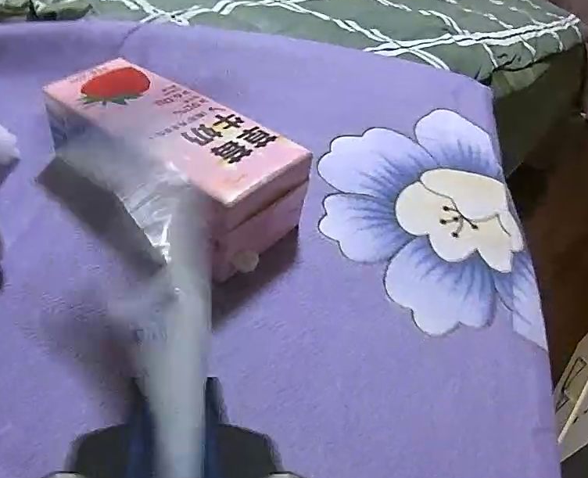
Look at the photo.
Of the point at <26, 174> and the point at <505, 320>, which one is farther from the camera?
A: the point at <505, 320>
B: the point at <26, 174>
B: the point at <26, 174>

Quick one: depth of the point at <476, 165>?
A: 8.0 cm
B: 13.7 cm
C: 4.7 cm
D: 23.5 cm
D: 23.5 cm

in the picture how much farther away the point at <267, 79> is than the point at <473, 231>
A: 4.0 cm
B: 6.7 cm
C: 2.4 cm
D: 1.4 cm
B: 6.7 cm

What depth does the camera see the point at <489, 332> at?
A: 17.3 cm
B: 32.3 cm
C: 9.3 cm
D: 60.2 cm
A: 17.3 cm

Quick one: depth of the point at <341, 332>?
A: 54.2 cm
B: 24.8 cm
C: 36.7 cm
D: 16.8 cm
D: 16.8 cm

The point at <267, 79> to the point at <473, 231>, how far?
A: 7.5 cm
B: 14.7 cm
B: 14.7 cm

How much distance lies between the point at <26, 174> and the point at <505, 320>, point to point?
A: 12.1 cm
B: 22.7 cm
B: 22.7 cm

Using depth, how far is the point at <476, 165> from the point at <489, 332>?
A: 31.7 cm
B: 17.5 cm
C: 9.6 cm
D: 5.3 cm
C: 9.6 cm

